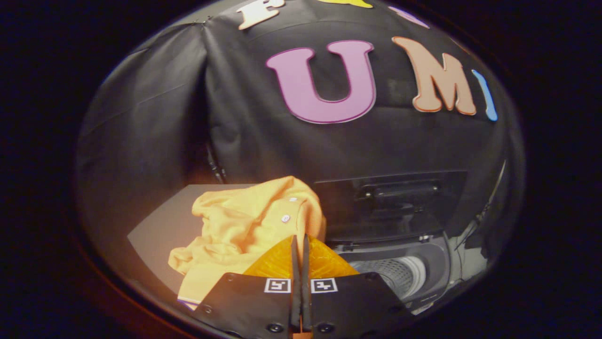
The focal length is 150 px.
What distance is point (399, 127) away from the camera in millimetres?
335

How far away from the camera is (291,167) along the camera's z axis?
0.508 m

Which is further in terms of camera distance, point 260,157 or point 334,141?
point 260,157

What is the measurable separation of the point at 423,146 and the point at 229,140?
0.641 metres

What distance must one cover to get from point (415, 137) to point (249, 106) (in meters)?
0.502

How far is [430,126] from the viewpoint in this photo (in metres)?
0.297

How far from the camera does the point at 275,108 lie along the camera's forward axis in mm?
401

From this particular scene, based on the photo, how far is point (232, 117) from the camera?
44.9 centimetres

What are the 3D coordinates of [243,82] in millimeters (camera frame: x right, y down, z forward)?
(-192, -330, 365)

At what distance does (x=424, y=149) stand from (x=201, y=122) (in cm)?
76.4

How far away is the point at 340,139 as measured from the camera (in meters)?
0.406

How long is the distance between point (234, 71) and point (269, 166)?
1.330ft

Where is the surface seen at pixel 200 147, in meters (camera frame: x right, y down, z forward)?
(-0.407, -0.124, 0.487)

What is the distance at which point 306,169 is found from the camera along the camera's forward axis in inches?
19.44

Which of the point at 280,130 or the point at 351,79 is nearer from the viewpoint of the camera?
the point at 351,79

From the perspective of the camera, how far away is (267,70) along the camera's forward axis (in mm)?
328

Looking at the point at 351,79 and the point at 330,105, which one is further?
the point at 330,105

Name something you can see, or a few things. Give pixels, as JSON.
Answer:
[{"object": "orange-yellow garment", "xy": [244, 226]}, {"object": "washing machine", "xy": [432, 277]}]
